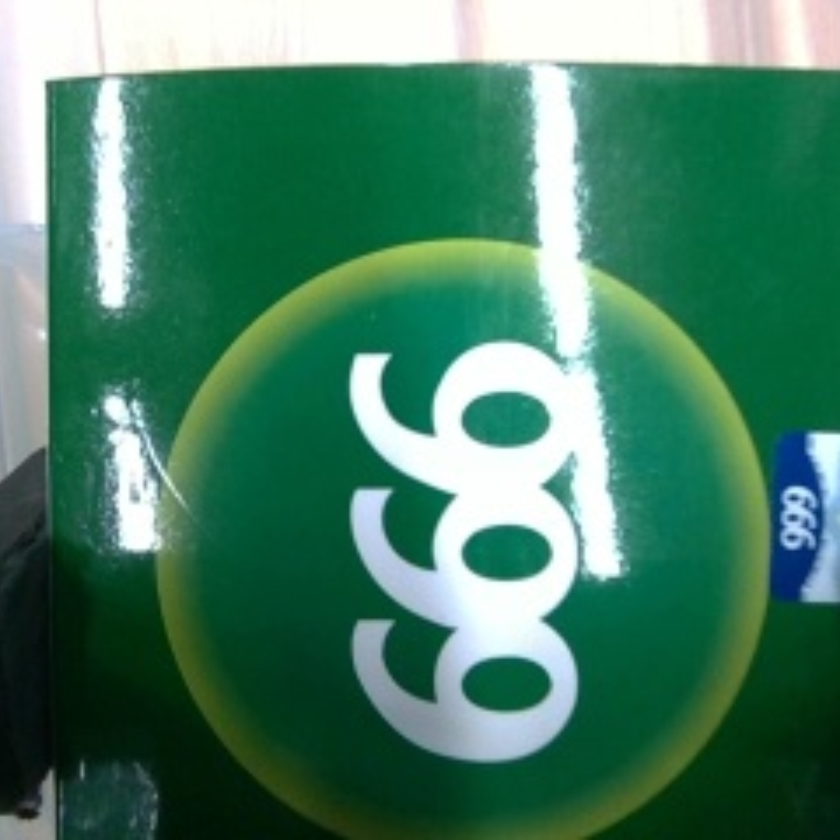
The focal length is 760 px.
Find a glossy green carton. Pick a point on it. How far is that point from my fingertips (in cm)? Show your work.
Where the fingertips would meet: at (423, 463), depth ≈ 11.2 cm
Glossy green carton: at (460, 299), depth ≈ 6.7 cm
Forward = object depth - fingertip depth = 6.7 - 11.2 = -4.5 cm
Right of the fingertips ≈ 0.0 cm
Down from the fingertips ≈ -1.7 cm
Distance = sqrt(forward^2 + right^2 + down^2) = sqrt((-4.5)^2 + 0.0^2 + (-1.7)^2) = 4.8 cm
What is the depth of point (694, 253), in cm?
6.8
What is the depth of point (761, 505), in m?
0.069
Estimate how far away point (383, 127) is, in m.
0.066
